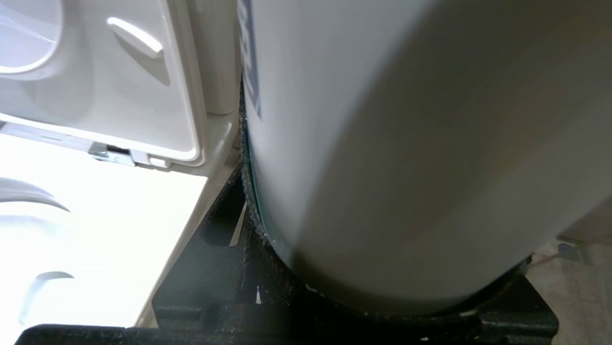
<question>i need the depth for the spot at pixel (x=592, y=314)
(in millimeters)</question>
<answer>about 849 millimeters</answer>
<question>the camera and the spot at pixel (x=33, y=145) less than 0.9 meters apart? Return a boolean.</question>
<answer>true</answer>
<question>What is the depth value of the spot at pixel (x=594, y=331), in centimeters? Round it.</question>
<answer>about 83 centimeters</answer>
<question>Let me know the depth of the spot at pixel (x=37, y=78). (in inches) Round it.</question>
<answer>about 13 inches</answer>
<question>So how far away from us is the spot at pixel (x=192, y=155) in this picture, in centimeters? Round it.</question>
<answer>about 38 centimeters</answer>
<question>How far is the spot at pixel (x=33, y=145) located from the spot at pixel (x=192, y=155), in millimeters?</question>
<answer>about 211 millimeters</answer>
